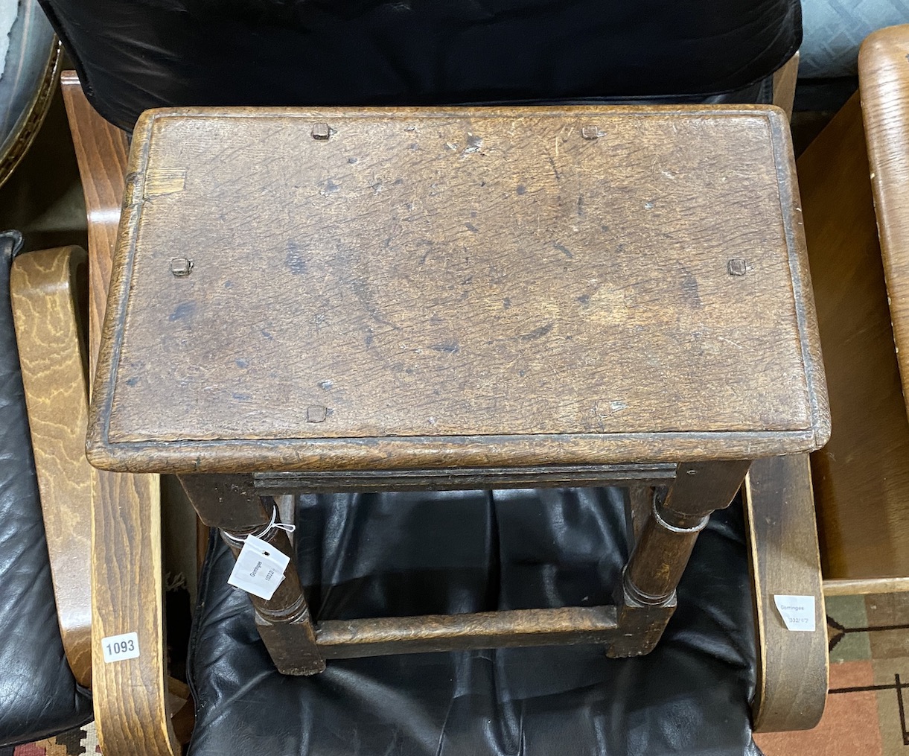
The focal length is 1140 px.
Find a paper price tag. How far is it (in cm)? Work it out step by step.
Pixel: (259, 567)
Edge pixels: (253, 594), (266, 541)
Size in the image = sqrt((266 - 253)^2 + (594 - 541)^2) = 55 px
Physical size ≈ 4.3 cm
Depth = focal length * physical size / size in the image = 1140 * 4.3 / 55 = 89.1 cm
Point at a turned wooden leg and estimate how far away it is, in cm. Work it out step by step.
Pixel: (669, 550)
Edge pixels: (616, 655), (712, 462)
Size in the image = sqrt((712 - 616)^2 + (655 - 462)^2) = 216 px
Physical size ≈ 17.7 cm
Depth = focal length * physical size / size in the image = 1140 * 17.7 / 216 = 93.4 cm
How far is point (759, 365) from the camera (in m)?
0.81
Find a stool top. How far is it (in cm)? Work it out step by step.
Pixel: (459, 292)
Edge pixels: (110, 298), (808, 281)
Size in the image = sqrt((808 - 110)^2 + (298 - 281)^2) = 698 px
Physical size ≈ 50.6 cm
Depth = focal length * physical size / size in the image = 1140 * 50.6 / 698 = 82.6 cm
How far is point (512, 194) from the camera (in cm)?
85.9
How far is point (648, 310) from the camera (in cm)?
82.2
